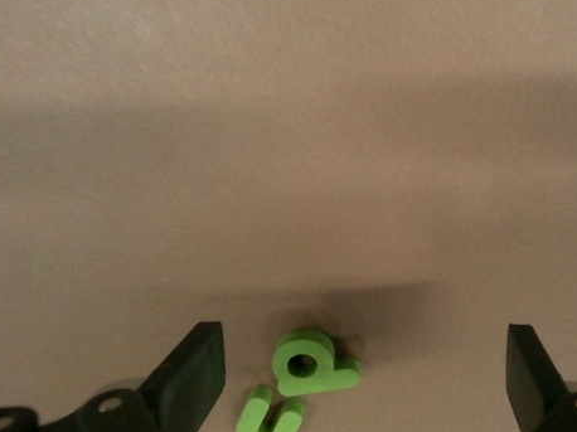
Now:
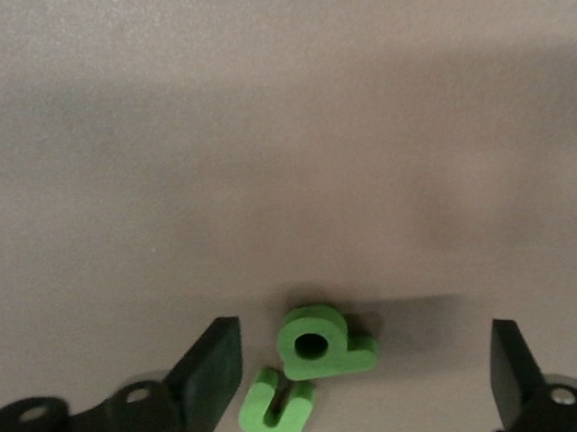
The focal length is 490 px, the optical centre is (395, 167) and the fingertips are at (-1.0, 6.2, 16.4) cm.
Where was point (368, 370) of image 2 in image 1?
[352, 386]
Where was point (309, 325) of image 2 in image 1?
[301, 347]
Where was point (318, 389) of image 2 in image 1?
[307, 403]
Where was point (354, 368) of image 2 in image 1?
[340, 385]
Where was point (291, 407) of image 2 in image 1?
[283, 420]
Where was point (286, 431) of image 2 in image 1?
out of view
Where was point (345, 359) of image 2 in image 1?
[332, 377]
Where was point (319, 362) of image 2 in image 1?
[309, 379]
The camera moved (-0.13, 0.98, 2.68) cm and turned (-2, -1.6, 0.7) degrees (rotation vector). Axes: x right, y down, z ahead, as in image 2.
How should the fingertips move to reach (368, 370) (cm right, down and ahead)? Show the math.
Same point in image 1: (352, 386)
Lens distortion: small
With the camera's turn undone = (352, 386) rotated by (2, 1.6, -0.7) degrees = (369, 366)
Shift in y = 366 - 370 = -4 px, too small to triangulate
Depth by eye ≈ 17.7 cm
Right of the camera = (x - centre x) · depth / focal length = (368 - 395) · 17.7 / 490 = -1.0 cm
Down from the camera = (y - centre y) · depth / focal length = (370 - 167) · 17.7 / 490 = 7.3 cm
Offset = (right, down, depth) - fingertips = (-1.0, 7.3, 17.7) - (-1.0, 6.2, 16.4) = (0.0, 1.1, 1.3) cm
Between the fingers? maybe
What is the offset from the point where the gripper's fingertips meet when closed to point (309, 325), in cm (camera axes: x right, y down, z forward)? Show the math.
Same point in image 1: (301, 347)
Lens distortion: small
With the camera's turn undone = (301, 347) rotated by (2, 1.6, -0.7) degrees = (318, 328)
Shift in x = 318 - 309 = 9 px, too small to triangulate
Depth by eye ≈ 16.3 cm
Right of the camera = (x - centre x) · depth / focal length = (309 - 395) · 16.3 / 490 = -2.9 cm
Down from the camera = (y - centre y) · depth / focal length = (325 - 167) · 16.3 / 490 = 5.3 cm
Offset = (right, down, depth) - fingertips = (-2.9, 5.3, 16.3) - (-1.0, 6.2, 16.4) = (-1.9, -0.9, -0.1) cm
Between the fingers? yes
